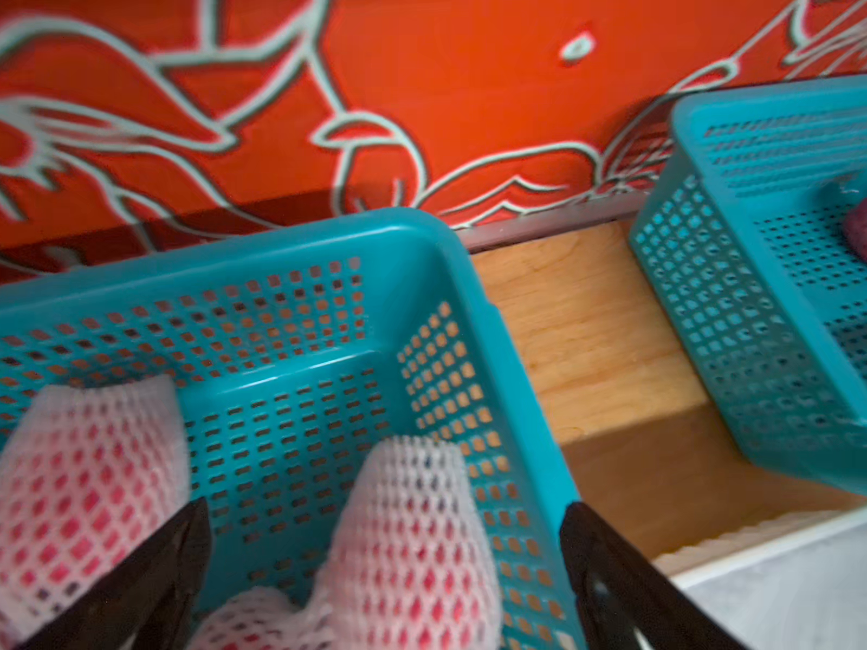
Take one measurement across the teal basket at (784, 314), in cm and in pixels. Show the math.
True size ≈ 25.1 cm
Edge pixels: (766, 86), (766, 467)
Size in the image = 467 - 86 = 381 px
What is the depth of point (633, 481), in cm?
25.1
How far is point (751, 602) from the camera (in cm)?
20.4
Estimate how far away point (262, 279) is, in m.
0.18
